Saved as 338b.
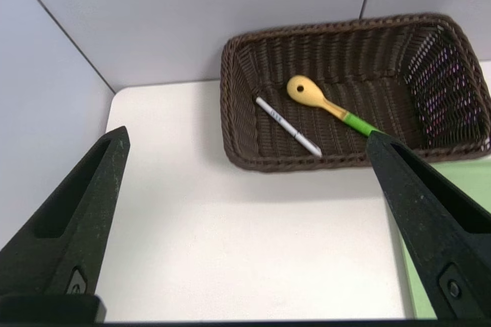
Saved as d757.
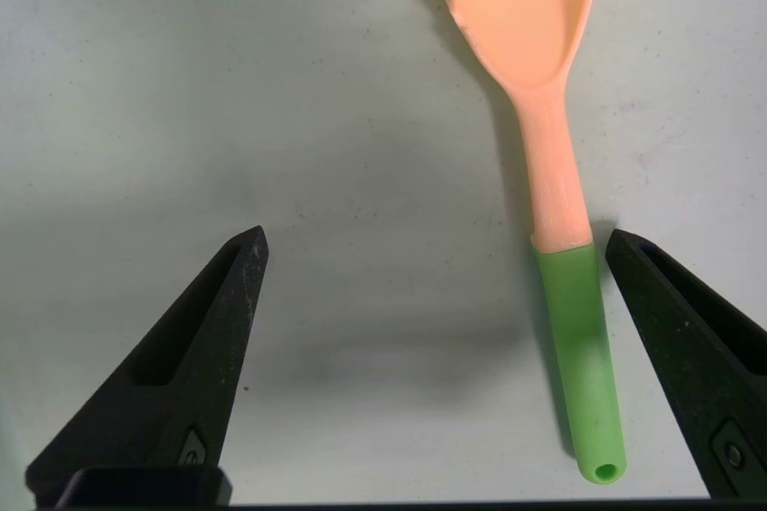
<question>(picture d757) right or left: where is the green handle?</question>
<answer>Right.</answer>
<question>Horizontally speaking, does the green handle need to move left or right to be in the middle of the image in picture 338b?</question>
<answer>Left.</answer>
